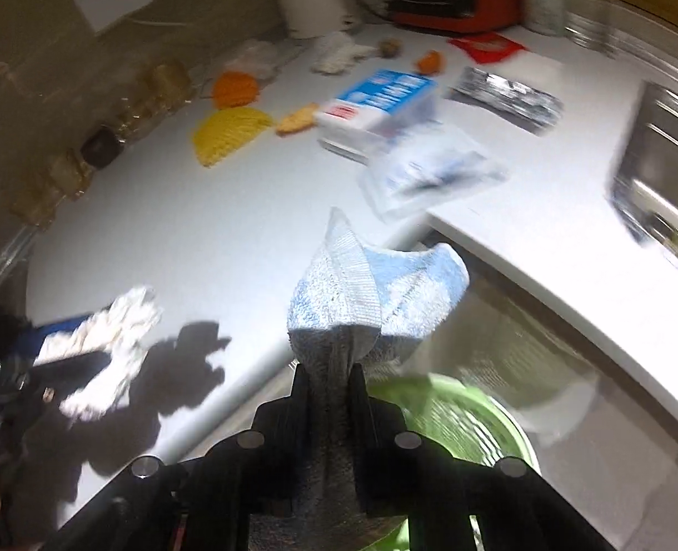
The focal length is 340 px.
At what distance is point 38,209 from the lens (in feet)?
1.432

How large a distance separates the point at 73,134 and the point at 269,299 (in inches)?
22.30

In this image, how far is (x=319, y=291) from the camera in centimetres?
13.0

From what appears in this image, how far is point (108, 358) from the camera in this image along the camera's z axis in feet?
0.405

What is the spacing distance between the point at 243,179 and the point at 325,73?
0.782 feet

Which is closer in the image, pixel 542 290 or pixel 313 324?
pixel 313 324

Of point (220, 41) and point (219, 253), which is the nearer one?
point (219, 253)

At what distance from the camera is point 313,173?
0.991ft

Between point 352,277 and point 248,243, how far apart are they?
162 mm

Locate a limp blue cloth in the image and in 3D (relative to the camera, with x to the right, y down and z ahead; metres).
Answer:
[356,289], at (0.007, 0.005, 0.131)

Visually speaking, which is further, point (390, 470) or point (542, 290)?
point (542, 290)

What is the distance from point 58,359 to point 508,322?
321 millimetres

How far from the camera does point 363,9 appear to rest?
1.687ft

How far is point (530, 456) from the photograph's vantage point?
0.256 metres

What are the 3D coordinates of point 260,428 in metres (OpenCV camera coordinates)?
(-0.020, 0.040, 0.081)

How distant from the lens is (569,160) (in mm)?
241

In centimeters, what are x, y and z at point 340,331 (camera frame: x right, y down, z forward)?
(0.1, 2.0, 11.9)

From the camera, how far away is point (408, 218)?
0.809ft
